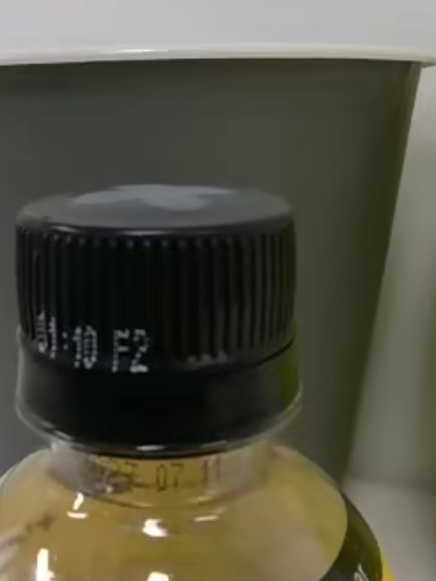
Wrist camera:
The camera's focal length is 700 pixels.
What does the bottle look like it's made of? It looks like it's made of clear plastic.
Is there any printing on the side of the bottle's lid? Yes, some pale printed marks.
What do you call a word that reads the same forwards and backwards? A palindrome
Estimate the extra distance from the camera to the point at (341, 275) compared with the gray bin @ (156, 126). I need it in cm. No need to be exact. 5
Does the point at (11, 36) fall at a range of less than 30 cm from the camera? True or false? False.
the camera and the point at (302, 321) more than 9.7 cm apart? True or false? True.
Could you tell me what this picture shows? A close-up of the top of a bottle with a black ridged cap and yellowish contents, in front of a dark gray container with a white rim.
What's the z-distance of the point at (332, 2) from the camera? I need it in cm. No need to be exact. 34
